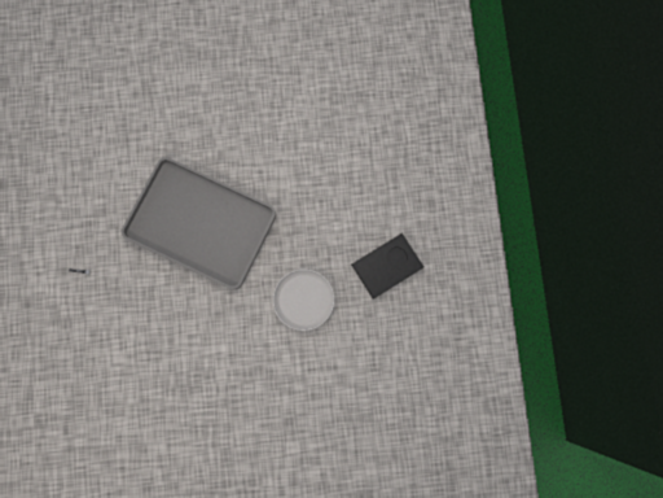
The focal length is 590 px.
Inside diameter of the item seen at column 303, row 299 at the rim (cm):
7
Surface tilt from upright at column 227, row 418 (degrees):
90
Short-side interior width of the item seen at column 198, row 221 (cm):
10
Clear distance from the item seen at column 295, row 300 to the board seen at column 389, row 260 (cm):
3
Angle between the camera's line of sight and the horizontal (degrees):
81
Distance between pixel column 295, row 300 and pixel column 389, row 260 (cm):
11
